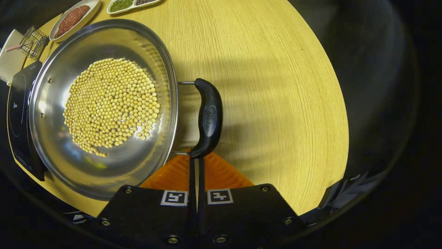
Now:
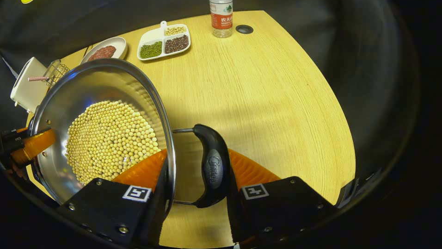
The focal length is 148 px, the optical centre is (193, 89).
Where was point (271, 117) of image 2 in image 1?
[251, 79]
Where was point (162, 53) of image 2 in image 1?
[133, 5]
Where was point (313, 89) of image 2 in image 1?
[308, 55]
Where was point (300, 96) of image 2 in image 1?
[292, 60]
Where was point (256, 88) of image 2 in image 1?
[236, 42]
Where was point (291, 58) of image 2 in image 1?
[283, 19]
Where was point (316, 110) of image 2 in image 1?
[311, 80]
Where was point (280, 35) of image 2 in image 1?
out of view
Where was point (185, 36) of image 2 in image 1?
out of view
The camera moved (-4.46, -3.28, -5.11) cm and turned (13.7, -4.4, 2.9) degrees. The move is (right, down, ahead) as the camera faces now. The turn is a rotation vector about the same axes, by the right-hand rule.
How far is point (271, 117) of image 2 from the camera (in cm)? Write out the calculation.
In image 1: (251, 79)
Lens distortion: too large to triangulate
Depth ≈ 24.4 cm
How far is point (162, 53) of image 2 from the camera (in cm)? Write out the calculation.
In image 1: (133, 5)
Lens distortion: too large to triangulate
Depth ≈ 38.0 cm
